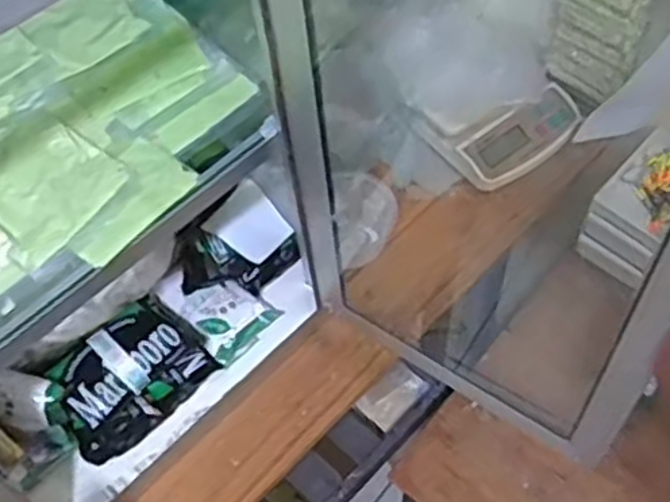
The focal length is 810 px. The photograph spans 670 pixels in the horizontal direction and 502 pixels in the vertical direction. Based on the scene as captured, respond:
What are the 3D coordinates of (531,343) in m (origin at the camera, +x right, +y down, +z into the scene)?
(0.216, 0.102, 0.863)

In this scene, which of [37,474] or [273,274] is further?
[273,274]

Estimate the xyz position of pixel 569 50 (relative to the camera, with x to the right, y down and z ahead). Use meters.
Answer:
(0.253, -0.214, 0.860)

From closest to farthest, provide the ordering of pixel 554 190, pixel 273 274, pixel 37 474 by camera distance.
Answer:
pixel 37 474
pixel 273 274
pixel 554 190

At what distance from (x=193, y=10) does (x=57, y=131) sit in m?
0.15

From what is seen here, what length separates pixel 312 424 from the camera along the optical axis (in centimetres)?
75.8

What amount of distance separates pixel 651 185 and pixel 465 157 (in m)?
0.21

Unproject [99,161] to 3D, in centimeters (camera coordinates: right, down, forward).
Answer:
(-16.0, -6.1, 58.4)

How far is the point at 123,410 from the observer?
27.19 inches

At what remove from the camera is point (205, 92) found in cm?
62.6

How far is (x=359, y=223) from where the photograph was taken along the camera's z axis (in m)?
0.84

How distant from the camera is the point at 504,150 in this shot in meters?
0.91

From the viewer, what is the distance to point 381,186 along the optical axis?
833 mm

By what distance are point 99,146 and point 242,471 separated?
31.8 cm

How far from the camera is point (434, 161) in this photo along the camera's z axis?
886 millimetres

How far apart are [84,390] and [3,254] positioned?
0.558 ft

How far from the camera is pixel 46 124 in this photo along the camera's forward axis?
0.59 metres

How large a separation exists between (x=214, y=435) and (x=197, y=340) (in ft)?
0.28

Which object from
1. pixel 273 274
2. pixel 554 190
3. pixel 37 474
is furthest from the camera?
pixel 554 190

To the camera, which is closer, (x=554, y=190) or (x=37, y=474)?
(x=37, y=474)

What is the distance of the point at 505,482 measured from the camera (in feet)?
2.62

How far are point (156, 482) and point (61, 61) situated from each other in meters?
0.35
